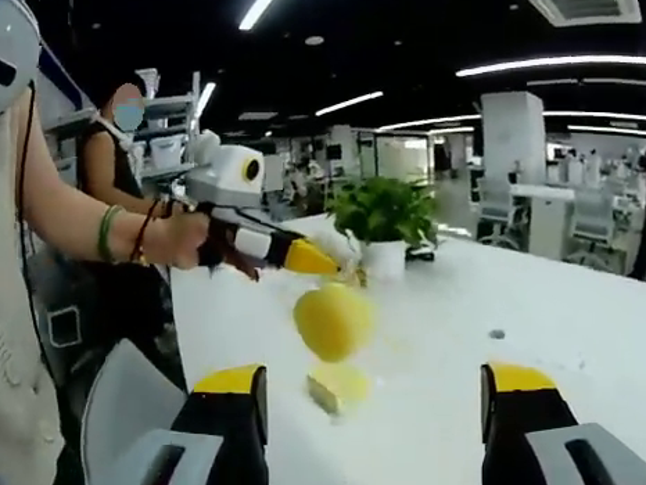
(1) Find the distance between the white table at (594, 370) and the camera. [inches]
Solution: roughly 13.0 inches
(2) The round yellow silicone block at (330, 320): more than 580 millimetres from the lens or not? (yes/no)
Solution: no
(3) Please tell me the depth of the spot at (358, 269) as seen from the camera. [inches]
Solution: roughly 34.8 inches
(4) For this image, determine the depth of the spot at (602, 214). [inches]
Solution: roughly 76.1 inches
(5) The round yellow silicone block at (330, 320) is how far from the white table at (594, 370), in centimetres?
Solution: roughly 52.1 centimetres
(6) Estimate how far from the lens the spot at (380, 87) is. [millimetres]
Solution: roughly 4777 millimetres
